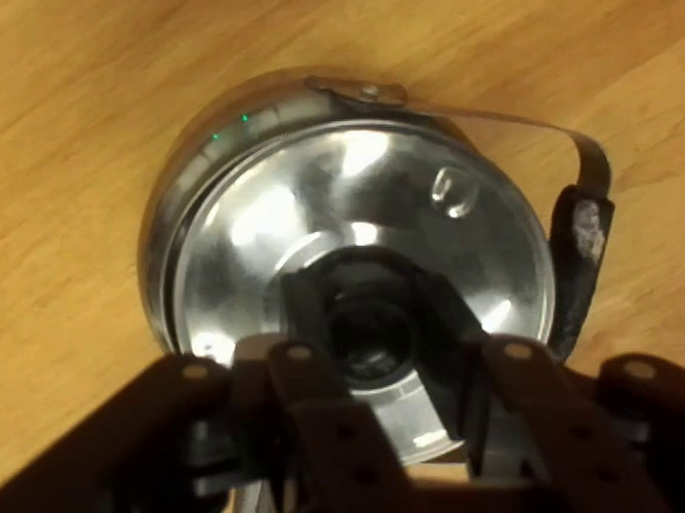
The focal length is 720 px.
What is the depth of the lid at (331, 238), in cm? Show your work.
Real size ≈ 9.1 cm
Edge pixels: (177, 250), (539, 222)
Size in pixels = √((539 - 177)² + (250 - 222)²) = 363 px
Depth = focal length · real size / size in pixels = 720 · 9.1 / 363 = 18.0 cm
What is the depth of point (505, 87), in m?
0.253
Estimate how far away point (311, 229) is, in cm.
17.6
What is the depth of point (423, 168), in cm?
17.4
